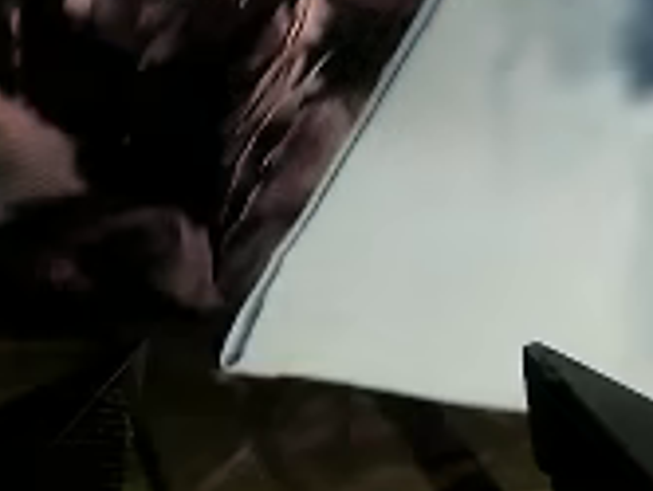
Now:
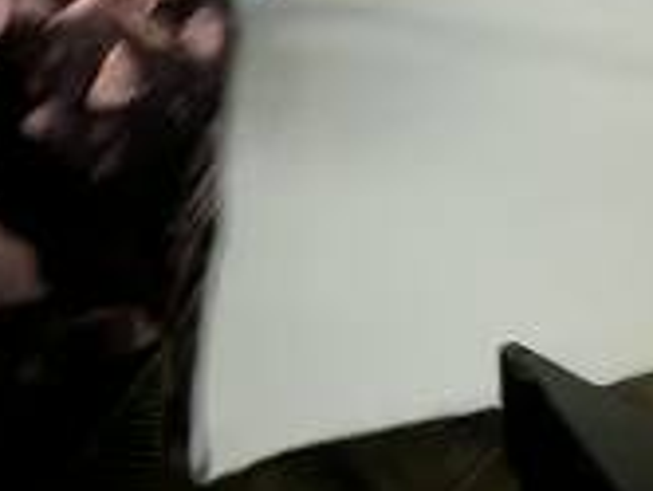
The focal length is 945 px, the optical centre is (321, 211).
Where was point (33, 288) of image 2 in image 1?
[73, 183]
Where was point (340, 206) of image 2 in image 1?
[416, 117]
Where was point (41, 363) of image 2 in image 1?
[80, 263]
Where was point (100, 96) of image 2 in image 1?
out of view
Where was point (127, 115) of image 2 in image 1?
out of view
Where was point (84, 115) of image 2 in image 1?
out of view
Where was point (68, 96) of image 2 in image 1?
out of view
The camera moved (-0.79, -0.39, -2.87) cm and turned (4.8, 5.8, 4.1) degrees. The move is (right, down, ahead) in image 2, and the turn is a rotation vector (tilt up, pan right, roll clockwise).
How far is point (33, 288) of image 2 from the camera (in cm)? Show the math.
Same point in image 1: (73, 183)
Lens distortion: small
With the camera's turn undone = (73, 183) rotated by (-4.8, -5.8, -4.1) degrees = (-32, 285)
Disparity in x = -32 − 33 = -65 px
Pixels from centre = -32 − 321 = -353 px
Depth = (focal length × move right − pixels from centre × move ahead) / disparity = (945 × (-0.79) − (-353) × (-2.87)) / (-65) = (-746.55 − 1013.11) / (-65) = -1759.66 / (-65) = 27.1 cm
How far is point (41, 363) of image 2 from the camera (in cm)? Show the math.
Same point in image 1: (80, 263)
Lens distortion: small
With the camera's turn undone = (80, 263) rotated by (-4.8, -5.8, -4.1) degrees = (-20, 367)
Disparity in x = -20 − 41 = -61 px
Pixels from centre = -20 − 321 = -341 px
Depth = (focal length × move right − pixels from centre × move ahead) / disparity = (945 × (-0.79) − (-341) × (-2.87)) / (-61) = (-746.55 − 978.67) / (-61) = -1725.22 / (-61) = 28.3 cm
